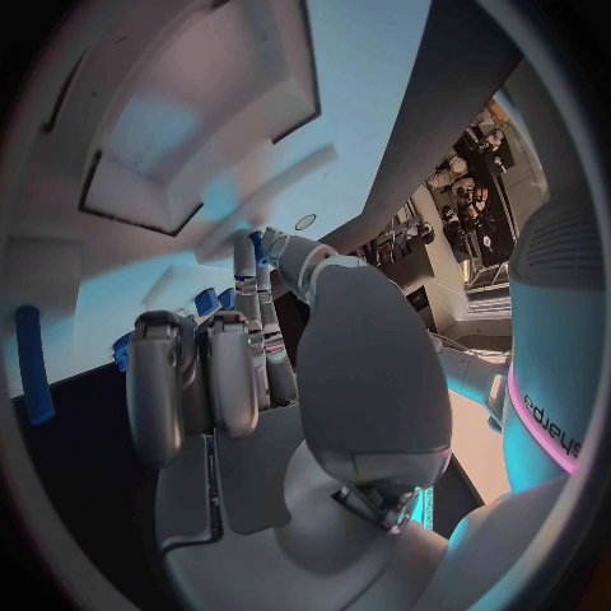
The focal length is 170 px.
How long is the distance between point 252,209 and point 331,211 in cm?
10.0

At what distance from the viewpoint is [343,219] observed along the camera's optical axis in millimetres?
212

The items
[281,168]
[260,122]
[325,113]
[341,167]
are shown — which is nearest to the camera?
[260,122]

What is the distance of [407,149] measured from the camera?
12.6 cm

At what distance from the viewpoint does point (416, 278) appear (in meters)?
1.297

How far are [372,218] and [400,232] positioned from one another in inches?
48.26

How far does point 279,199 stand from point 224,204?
0.033m

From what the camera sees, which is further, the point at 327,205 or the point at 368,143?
the point at 327,205

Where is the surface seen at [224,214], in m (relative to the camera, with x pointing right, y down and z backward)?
(-0.046, -0.044, -0.092)

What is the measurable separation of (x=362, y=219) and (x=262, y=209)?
241 mm

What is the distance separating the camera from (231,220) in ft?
0.323

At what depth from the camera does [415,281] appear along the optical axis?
1.304m

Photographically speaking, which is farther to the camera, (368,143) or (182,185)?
(368,143)

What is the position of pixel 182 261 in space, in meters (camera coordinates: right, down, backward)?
(-0.085, -0.025, -0.105)

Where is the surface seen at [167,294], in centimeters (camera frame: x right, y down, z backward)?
(-11.2, -0.7, -11.8)

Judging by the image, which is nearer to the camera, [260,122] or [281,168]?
[260,122]

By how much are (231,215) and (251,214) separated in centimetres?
1.3

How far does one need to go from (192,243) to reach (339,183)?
11.6 cm

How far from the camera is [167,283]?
0.354 feet

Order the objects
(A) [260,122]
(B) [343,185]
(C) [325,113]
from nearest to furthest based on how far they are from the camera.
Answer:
(A) [260,122]
(C) [325,113]
(B) [343,185]

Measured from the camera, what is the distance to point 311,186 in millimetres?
105

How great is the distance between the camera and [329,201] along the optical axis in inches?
5.66

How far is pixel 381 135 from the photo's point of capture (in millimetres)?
89
